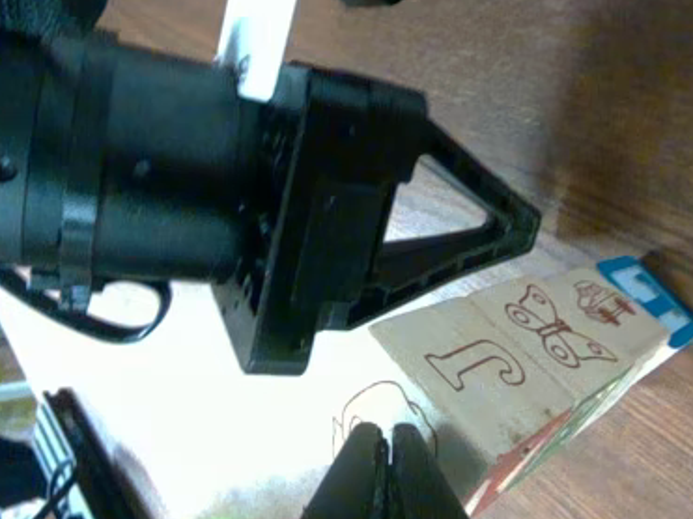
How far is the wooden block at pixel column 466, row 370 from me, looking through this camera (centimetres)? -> 11.2
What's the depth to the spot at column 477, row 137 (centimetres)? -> 23.0
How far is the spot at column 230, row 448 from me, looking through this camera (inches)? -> 14.4
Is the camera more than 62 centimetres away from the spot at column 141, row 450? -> no
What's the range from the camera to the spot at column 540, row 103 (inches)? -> 8.3
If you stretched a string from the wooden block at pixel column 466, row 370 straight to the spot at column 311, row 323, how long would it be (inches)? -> 1.4
